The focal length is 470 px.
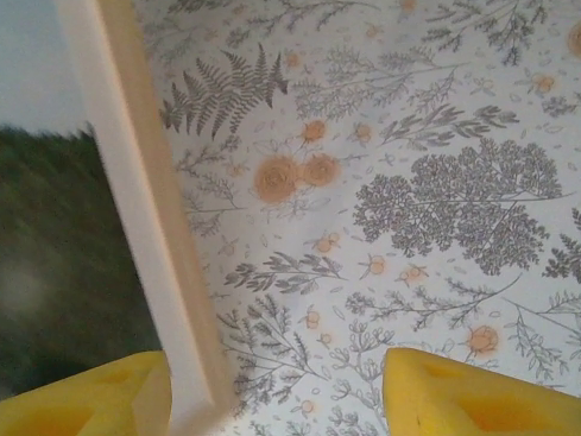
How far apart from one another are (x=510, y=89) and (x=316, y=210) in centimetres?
18.7

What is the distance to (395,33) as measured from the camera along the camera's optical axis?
0.421 meters

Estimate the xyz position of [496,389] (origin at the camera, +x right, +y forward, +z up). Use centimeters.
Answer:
(3.2, 7.5, -2.7)

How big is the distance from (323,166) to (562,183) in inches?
7.32

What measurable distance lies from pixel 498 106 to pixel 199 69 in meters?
0.296

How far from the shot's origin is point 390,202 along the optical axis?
0.390 meters

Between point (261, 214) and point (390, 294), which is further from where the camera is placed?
point (261, 214)

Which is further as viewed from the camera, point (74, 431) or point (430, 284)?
point (430, 284)

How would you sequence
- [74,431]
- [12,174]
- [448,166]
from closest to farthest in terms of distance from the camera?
1. [74,431]
2. [12,174]
3. [448,166]

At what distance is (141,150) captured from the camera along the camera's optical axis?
0.281 meters

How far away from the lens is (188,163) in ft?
1.527

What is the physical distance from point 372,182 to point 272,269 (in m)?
0.115

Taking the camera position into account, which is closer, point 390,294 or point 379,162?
point 390,294

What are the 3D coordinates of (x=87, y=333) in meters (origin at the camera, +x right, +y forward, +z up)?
(-0.127, 0.288, -0.072)

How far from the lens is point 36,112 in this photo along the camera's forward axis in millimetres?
244

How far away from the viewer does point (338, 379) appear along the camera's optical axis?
37.4 cm

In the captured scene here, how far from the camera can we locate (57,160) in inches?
10.06

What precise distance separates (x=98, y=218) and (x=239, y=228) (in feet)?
0.555

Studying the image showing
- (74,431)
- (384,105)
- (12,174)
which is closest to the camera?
(74,431)

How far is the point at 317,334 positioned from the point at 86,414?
327 mm

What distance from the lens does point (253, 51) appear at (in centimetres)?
46.8

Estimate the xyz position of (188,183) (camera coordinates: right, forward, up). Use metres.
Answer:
(-0.102, 0.460, 0.035)

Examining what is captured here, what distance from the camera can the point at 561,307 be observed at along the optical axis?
0.335 metres
